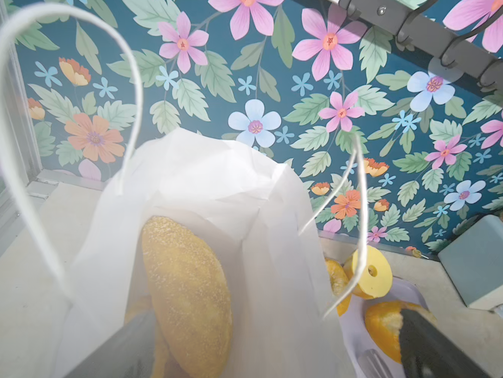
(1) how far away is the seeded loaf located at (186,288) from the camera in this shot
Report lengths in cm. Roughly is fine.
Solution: About 18 cm.
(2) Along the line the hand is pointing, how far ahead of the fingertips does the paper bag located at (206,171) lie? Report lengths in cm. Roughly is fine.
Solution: About 14 cm.
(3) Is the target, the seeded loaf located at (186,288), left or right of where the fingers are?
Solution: Left.
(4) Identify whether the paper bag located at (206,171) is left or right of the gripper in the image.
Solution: Left.
